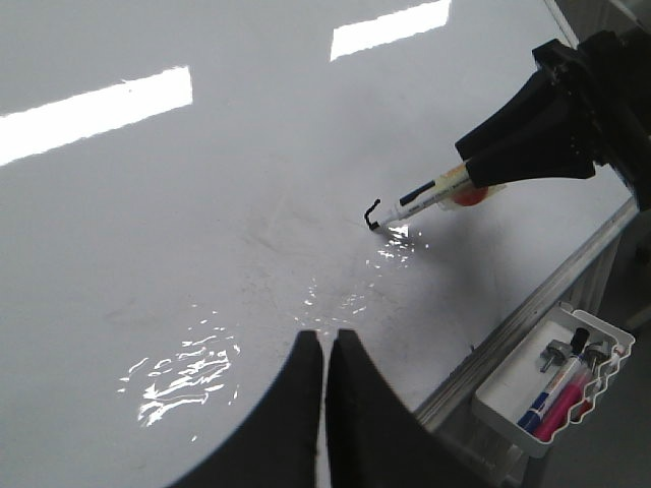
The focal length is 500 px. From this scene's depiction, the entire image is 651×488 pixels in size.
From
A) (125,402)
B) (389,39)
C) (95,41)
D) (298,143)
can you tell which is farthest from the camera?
(389,39)

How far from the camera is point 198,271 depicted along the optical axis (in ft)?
1.067

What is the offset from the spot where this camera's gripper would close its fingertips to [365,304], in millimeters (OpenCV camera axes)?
(30, 28, 260)

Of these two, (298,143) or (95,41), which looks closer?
(95,41)

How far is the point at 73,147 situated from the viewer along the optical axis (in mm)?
310

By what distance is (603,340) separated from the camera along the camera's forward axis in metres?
0.623

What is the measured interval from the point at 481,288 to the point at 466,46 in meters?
0.252

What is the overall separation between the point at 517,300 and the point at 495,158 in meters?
0.172

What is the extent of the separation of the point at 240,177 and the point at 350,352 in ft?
0.891

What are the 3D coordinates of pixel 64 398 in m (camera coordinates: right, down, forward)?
(-0.141, 0.094, 0.273)

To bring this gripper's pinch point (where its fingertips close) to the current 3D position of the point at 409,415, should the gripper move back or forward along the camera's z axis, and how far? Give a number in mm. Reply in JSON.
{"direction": "back", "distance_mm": 38}

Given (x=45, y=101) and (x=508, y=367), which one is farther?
(x=508, y=367)

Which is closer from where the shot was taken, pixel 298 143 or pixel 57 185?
pixel 57 185

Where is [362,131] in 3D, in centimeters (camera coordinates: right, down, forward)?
(3.1, -7.7, 42.1)

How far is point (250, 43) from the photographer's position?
392 millimetres

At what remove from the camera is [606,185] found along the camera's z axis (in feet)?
1.829

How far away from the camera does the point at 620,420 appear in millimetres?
1264

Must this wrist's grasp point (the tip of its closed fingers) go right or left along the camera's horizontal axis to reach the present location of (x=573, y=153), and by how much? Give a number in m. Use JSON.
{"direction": "right", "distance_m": 0.147}

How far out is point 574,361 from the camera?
57.9cm

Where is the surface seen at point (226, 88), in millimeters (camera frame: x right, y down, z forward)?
(-73, -99, 371)

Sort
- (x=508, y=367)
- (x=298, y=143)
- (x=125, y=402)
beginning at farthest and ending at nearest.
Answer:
(x=508, y=367) → (x=298, y=143) → (x=125, y=402)

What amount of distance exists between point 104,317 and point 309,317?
0.132 metres

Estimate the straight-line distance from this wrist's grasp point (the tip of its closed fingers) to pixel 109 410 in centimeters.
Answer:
21.6

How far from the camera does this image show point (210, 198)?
34.2 cm

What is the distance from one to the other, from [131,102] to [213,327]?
0.519ft

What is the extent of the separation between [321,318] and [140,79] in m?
0.206

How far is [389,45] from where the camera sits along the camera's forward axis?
0.464 metres
